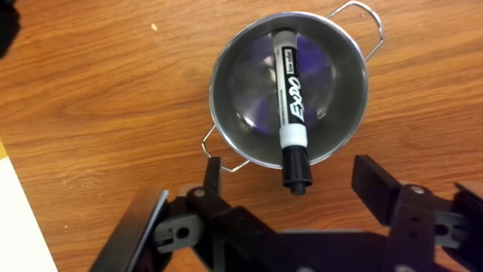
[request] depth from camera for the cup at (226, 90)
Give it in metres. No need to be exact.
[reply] 0.22 metres
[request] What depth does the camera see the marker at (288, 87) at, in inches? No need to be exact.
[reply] 7 inches
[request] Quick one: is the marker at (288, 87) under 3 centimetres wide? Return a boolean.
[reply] true
